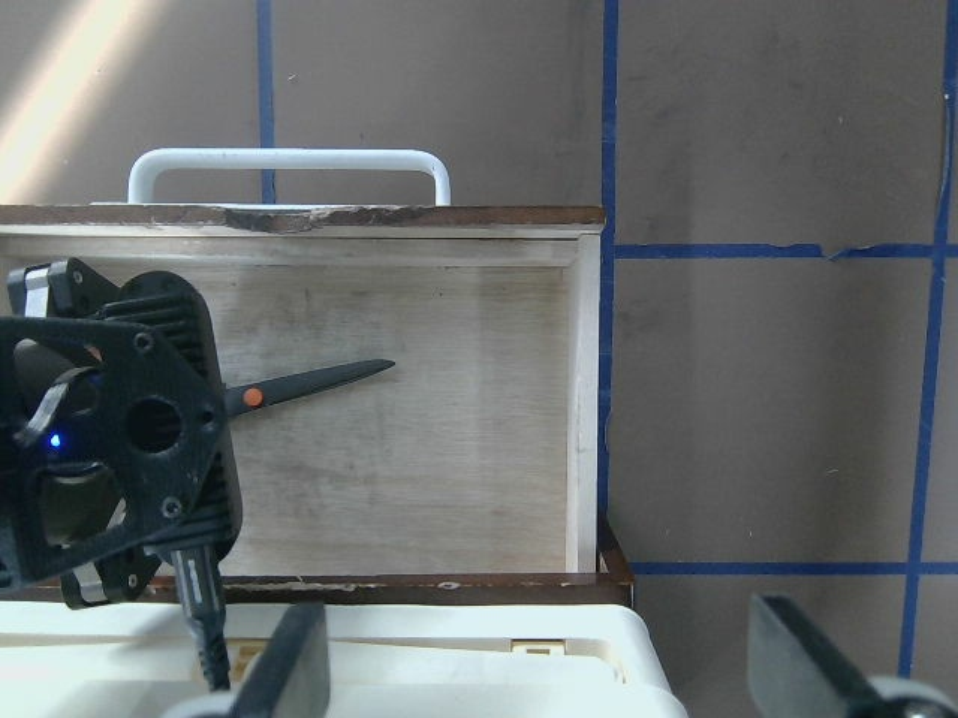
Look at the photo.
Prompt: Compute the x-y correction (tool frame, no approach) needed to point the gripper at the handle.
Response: 17.8 centimetres to the left and 13.7 centimetres up

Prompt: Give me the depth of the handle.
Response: 34.9 centimetres

